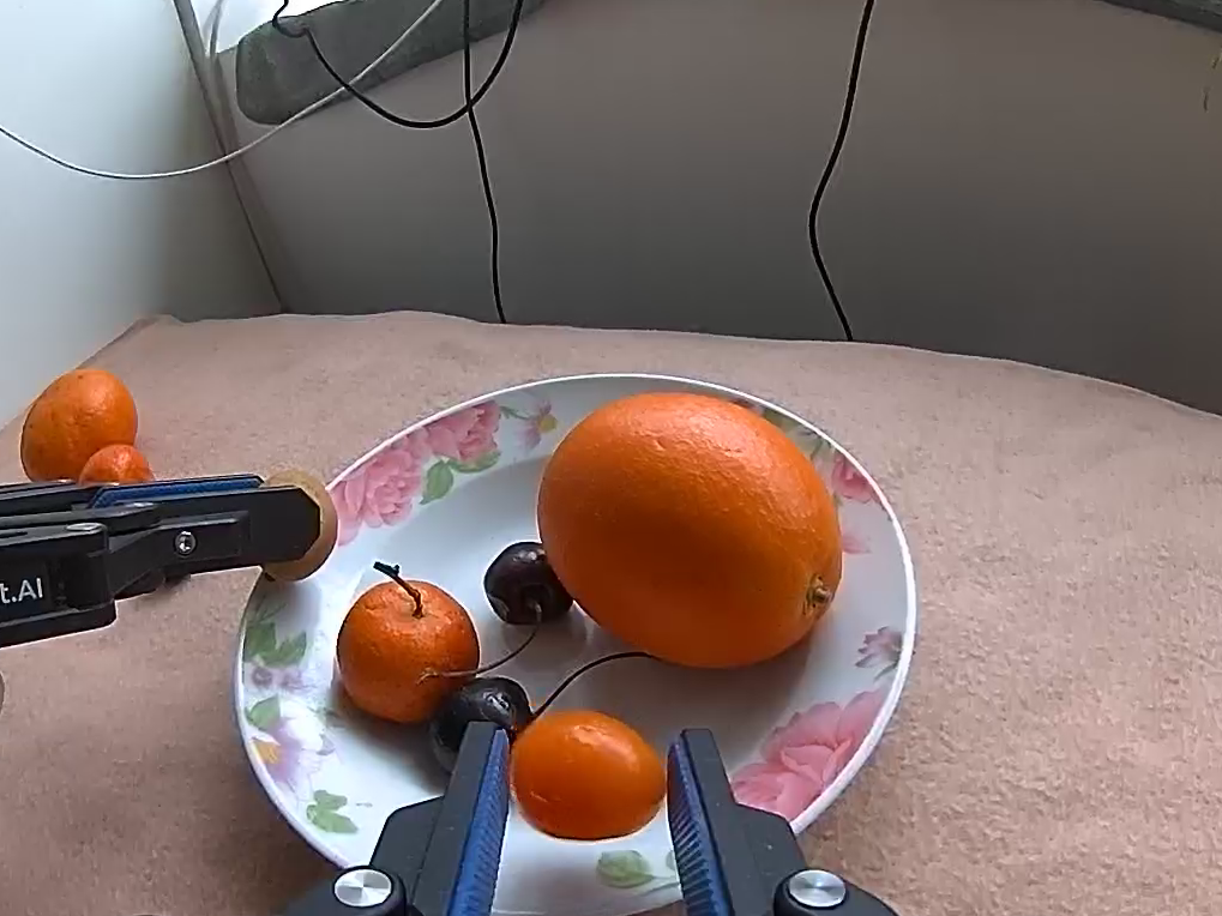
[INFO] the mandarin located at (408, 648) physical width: 0.038 m.
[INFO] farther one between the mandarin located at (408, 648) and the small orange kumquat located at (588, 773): The mandarin.
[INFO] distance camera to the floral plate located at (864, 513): 0.185 m.
